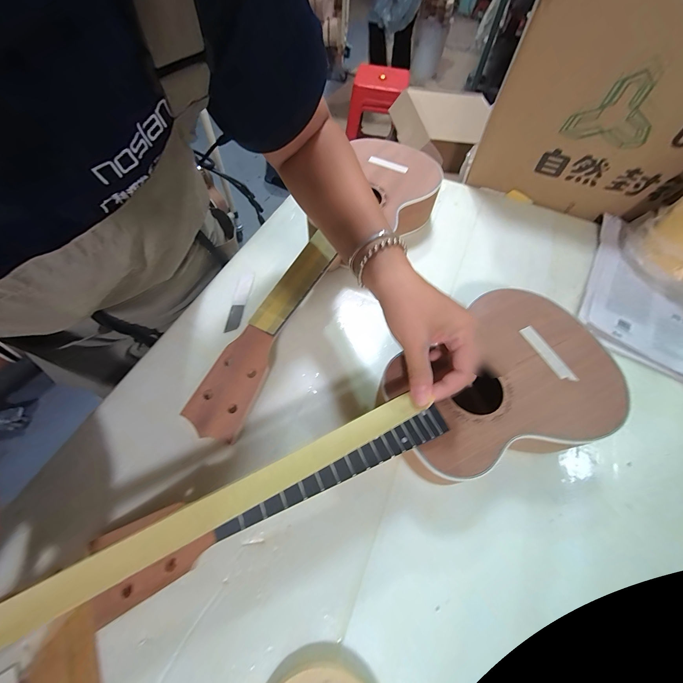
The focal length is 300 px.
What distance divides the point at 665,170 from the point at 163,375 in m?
0.77

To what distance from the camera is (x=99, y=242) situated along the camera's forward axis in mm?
196

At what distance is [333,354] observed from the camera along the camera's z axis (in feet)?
1.25

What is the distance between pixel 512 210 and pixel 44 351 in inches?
29.93

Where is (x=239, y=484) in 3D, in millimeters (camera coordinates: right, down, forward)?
(-74, 104, 218)

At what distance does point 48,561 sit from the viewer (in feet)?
0.86

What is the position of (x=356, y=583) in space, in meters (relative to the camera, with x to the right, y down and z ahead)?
(0.013, 0.212, 0.263)

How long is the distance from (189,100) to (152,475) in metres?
0.32

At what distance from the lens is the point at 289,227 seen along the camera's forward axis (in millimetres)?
490

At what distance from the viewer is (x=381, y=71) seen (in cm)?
145.6

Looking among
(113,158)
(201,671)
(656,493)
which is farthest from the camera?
(656,493)

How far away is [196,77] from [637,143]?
0.60 m

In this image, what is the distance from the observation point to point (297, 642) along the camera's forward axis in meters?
0.24

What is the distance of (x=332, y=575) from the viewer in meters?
0.27

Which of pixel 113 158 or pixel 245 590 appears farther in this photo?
pixel 245 590

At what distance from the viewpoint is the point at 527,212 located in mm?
552

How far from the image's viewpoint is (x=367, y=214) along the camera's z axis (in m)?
0.27

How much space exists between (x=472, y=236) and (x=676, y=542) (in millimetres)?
442

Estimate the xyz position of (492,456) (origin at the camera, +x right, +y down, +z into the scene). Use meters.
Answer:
(0.133, 0.101, 0.264)

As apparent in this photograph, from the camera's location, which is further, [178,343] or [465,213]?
[465,213]

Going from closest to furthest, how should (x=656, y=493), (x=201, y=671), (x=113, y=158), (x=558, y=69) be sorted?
(x=113, y=158) < (x=201, y=671) < (x=656, y=493) < (x=558, y=69)

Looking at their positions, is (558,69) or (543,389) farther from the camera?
(558,69)

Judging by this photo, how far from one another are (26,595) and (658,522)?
0.53 m
